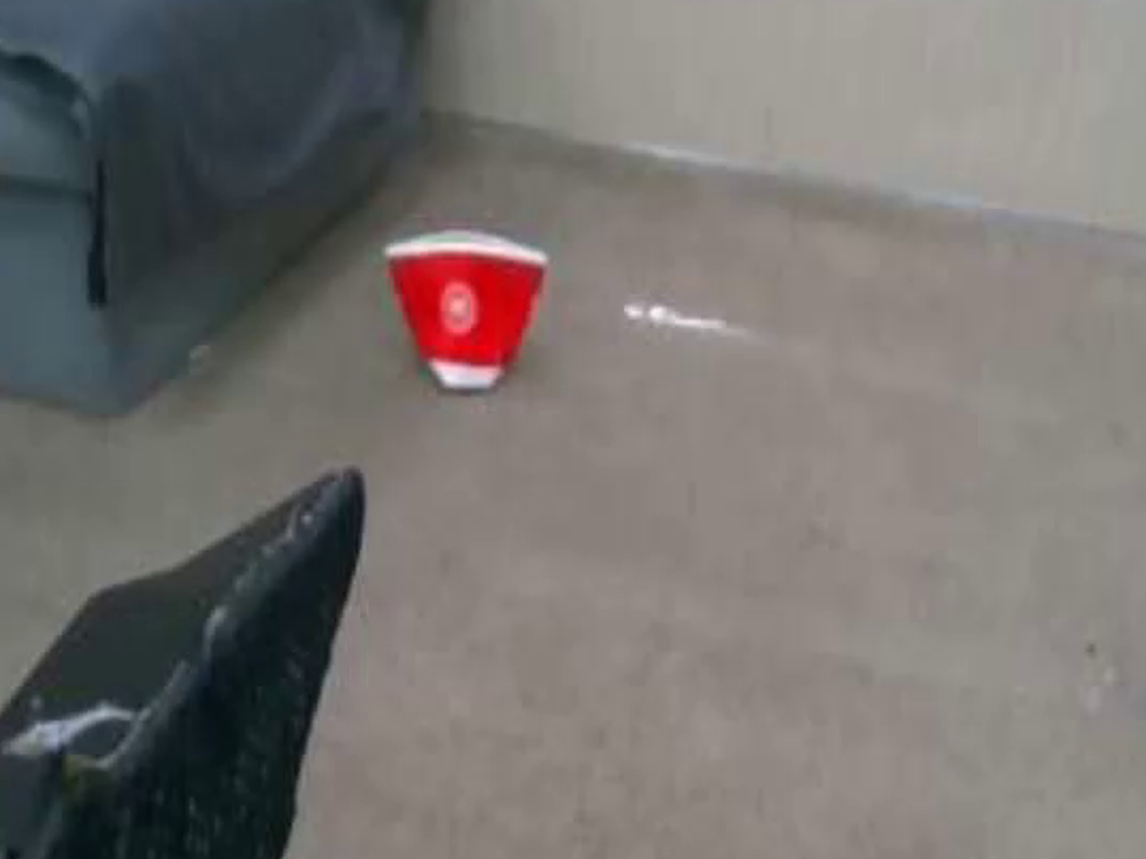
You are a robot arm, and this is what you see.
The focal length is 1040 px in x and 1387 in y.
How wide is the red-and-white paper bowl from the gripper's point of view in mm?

128 mm.

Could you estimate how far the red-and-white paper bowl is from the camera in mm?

1002 mm.

